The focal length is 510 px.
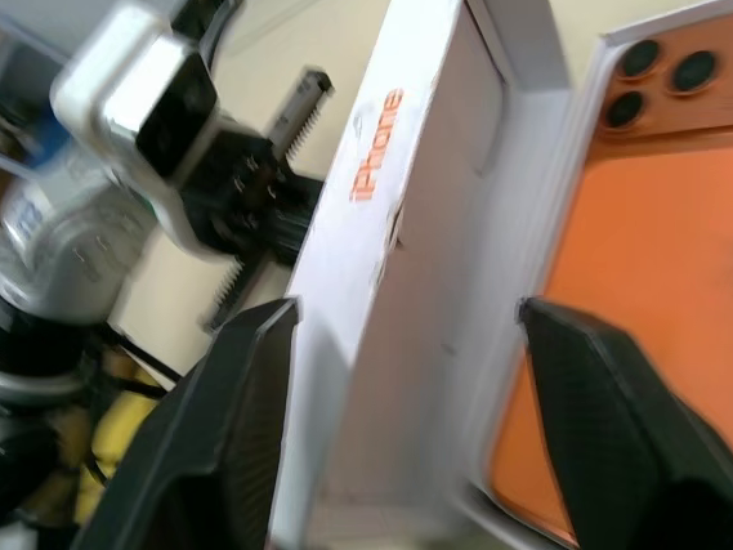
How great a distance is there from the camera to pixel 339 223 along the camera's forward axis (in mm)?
138

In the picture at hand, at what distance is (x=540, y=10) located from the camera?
168 mm

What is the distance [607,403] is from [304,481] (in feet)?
0.201

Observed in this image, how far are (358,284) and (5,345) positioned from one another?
0.236m

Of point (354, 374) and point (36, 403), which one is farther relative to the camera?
point (36, 403)

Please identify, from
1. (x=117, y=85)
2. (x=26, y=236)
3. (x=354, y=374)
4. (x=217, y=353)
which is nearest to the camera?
(x=217, y=353)

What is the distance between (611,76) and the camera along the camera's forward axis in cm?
19.4

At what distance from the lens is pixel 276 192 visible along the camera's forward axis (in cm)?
22.7

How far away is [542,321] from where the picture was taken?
0.091 metres

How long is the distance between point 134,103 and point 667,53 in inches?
7.27

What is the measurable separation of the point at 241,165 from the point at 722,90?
0.173 m

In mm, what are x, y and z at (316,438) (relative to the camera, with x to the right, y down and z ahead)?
(-10, 34, 104)

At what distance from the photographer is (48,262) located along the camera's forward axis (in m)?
0.245

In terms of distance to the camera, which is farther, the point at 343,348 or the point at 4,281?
the point at 4,281

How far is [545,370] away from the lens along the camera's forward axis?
90 mm

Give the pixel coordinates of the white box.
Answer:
(523, 205)

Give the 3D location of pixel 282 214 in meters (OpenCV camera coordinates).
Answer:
(-0.037, -0.027, 0.224)

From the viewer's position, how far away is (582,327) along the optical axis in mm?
76
